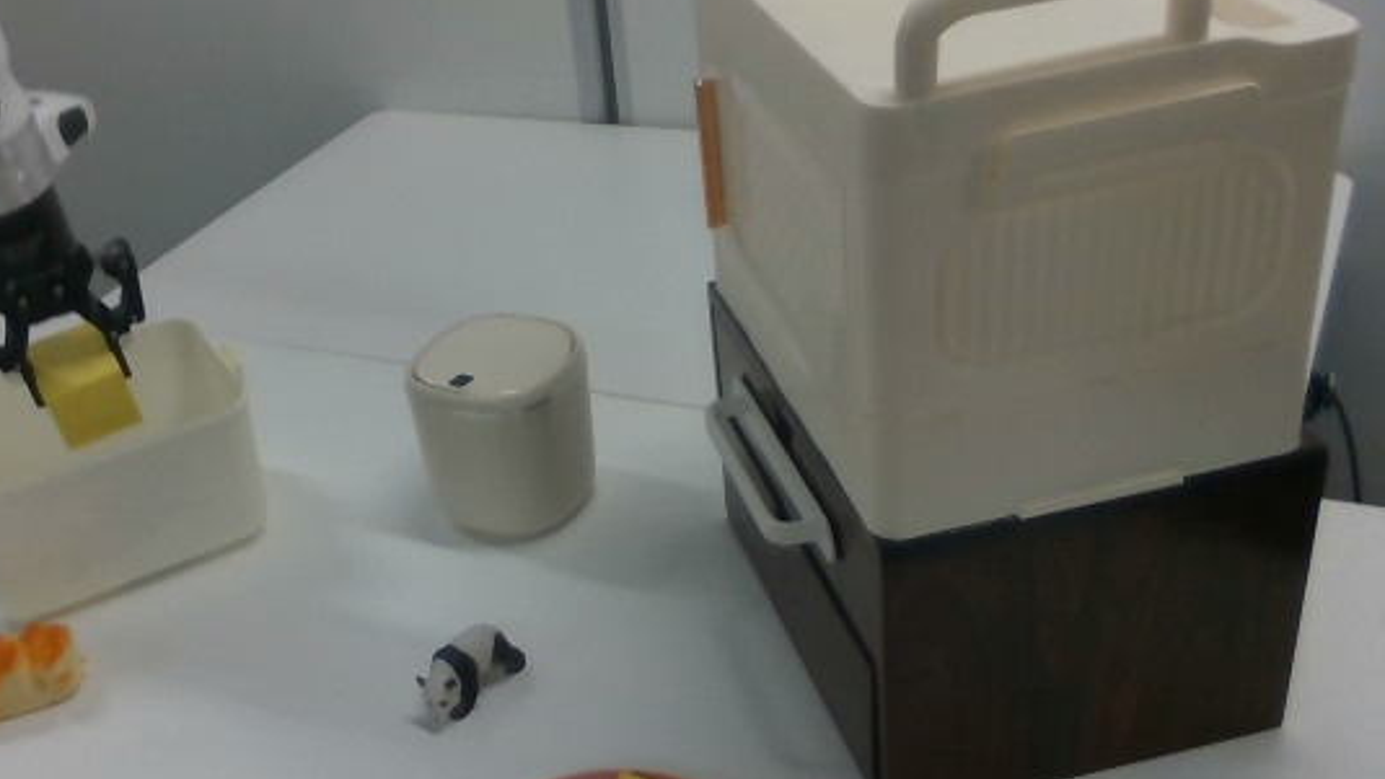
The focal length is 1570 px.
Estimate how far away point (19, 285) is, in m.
1.12
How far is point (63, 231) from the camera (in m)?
1.10
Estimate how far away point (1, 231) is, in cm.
106.7
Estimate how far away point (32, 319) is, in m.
1.14
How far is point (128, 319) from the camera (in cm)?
117.2
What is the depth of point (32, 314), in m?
1.14
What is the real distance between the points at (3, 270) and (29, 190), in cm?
6.4
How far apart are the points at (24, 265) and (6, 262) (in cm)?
1.2
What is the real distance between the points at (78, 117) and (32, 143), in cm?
6.3
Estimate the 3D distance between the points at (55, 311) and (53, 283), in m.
0.03
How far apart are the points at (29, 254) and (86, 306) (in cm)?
7.2
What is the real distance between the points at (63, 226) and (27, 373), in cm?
12.7
